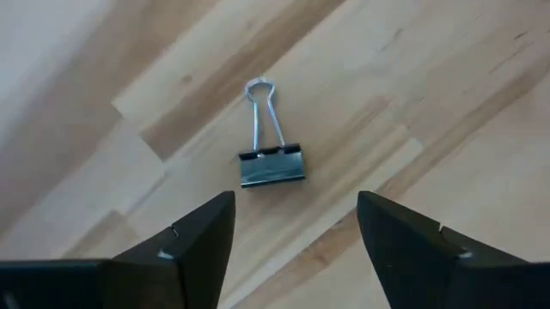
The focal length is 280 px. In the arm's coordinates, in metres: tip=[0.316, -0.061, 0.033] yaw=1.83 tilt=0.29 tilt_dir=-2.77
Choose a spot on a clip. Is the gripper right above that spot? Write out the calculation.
Clip: at (271, 163)
Spot straight below the gripper: (297, 184)
Gap right in the image ≈ -0.015 m
Gap up in the image ≈ 0.012 m
Image right, in the arm's axes = (cos(yaw), sin(yaw)) = (cos(1.83), sin(1.83)) = (-0.256, 0.967)
Image up, in the arm's axes = (-sin(yaw), cos(yaw)) = (-0.967, -0.256)
Move = gap right * image right + gap up * image up = -0.015 * (-0.256, 0.967) + 0.012 * (-0.967, -0.256) = (-0.008, -0.018) m
New position = tip + move = (0.316, -0.061) + (-0.008, -0.018) = (0.308, -0.079) m
Length of the move = sqrt((-0.008)^2 + (-0.018)^2) = 0.01970 m
Lined up (within 0.02 m)? 0.01970 < 0.02, so yes
